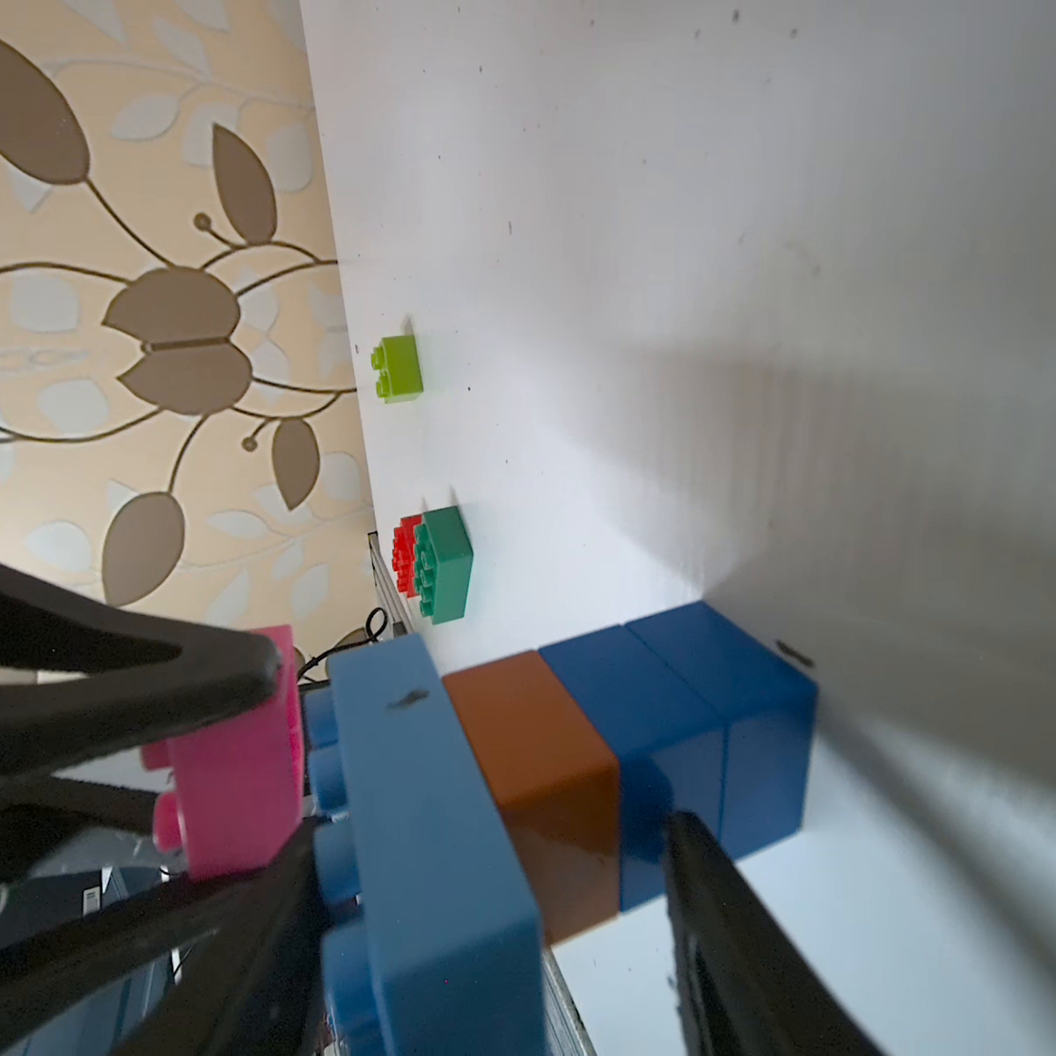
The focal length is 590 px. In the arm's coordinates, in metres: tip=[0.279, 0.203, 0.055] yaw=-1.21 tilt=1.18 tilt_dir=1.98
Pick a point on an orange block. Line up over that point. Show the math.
Orange block: pixel (547, 785)
Going straight down, the gripper lands at: (753, 750)
Offset right in the image ≈ 0.008 m (as if seen from straight overhead; perspective puts the point's pixel left of the landing spot)
Offset up in the image ≈ 0.024 m (as if seen from straight overhead; perspective puts the point's pixel below the landing spot)
Image right, in the arm's axes = (cos(yaw), sin(yaw)) = (cos(-1.21), sin(-1.21)) = (0.353, -0.936)
Image up, in the arm's axes = (-sin(yaw), cos(yaw)) = (0.936, 0.353)
Move = offset right * image right + offset up * image up = 0.008 * (0.353, -0.936) + 0.024 * (0.936, 0.353) = (0.025, 0.001) m
Target = tip + move = (0.279, 0.203) + (0.025, 0.001) = (0.304, 0.204) m
Length of the move = sqrt(0.025^2 + 0.001^2) = 0.025 m
Lined up to begin with (within 0.02 m)? 0.025 >= 0.02, so no
